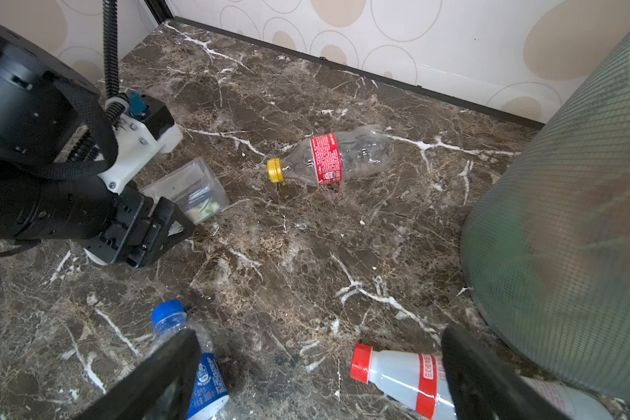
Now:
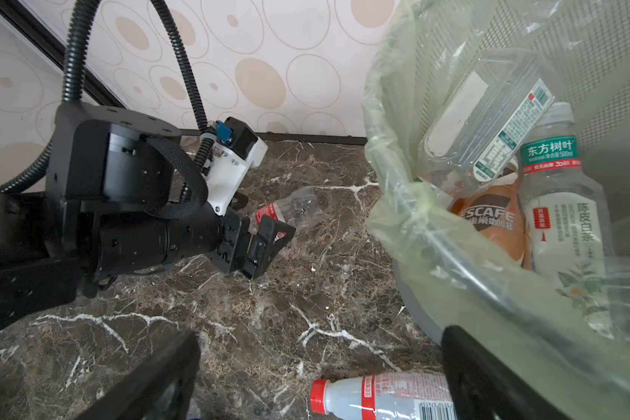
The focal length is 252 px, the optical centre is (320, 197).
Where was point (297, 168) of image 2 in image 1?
[355, 106]
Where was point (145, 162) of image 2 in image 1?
moved
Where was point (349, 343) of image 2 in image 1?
[396, 312]
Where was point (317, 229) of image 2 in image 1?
[371, 179]
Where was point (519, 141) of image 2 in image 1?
out of view
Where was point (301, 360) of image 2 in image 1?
[337, 318]
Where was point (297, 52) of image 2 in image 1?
out of view
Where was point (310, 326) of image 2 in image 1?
[352, 283]
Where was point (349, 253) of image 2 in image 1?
[408, 215]
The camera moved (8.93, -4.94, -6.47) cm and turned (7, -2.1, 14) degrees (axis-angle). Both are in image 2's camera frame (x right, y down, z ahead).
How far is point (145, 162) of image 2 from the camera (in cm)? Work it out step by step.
Same point in image 1: it moved, so can't triangulate
Depth ~ 17.2 cm
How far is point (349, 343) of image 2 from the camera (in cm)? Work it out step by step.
Same point in image 1: (396, 312)
Lens distortion: small, but non-square pixels can throw off triangulation
Depth ~ 33.0 cm
